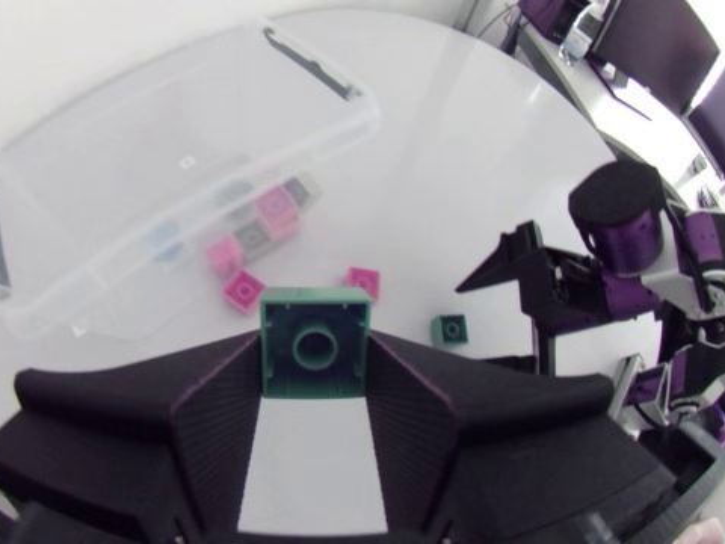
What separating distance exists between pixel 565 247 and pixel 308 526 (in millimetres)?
484

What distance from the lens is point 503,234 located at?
0.979 ft

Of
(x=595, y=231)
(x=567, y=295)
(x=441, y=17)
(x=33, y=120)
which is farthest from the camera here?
(x=441, y=17)

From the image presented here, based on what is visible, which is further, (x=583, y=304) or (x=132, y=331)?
(x=132, y=331)

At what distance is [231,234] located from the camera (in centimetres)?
28.4

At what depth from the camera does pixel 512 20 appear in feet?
3.213

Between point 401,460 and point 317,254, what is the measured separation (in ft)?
0.984

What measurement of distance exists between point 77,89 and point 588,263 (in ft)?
2.257

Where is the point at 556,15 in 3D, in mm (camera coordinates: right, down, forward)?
(709, -832, 781)

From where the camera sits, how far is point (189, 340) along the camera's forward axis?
0.289m

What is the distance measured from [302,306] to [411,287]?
27.9 cm

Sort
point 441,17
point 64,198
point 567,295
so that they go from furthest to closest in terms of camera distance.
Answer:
point 441,17, point 64,198, point 567,295

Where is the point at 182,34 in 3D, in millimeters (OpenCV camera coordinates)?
(-299, -411, 424)

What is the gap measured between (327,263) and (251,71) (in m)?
0.215

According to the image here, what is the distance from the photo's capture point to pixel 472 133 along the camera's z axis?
50.1 centimetres

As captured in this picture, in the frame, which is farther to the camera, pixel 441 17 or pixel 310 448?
pixel 441 17

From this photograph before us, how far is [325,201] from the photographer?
383mm

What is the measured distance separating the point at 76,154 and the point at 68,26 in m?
0.282

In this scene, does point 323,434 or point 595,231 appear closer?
point 595,231

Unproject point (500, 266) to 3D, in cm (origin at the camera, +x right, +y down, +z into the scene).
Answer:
(12.8, -0.3, 29.8)

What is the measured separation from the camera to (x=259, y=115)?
0.331 m

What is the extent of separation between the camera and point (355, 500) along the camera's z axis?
269 millimetres

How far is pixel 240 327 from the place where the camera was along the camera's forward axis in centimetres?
30.7
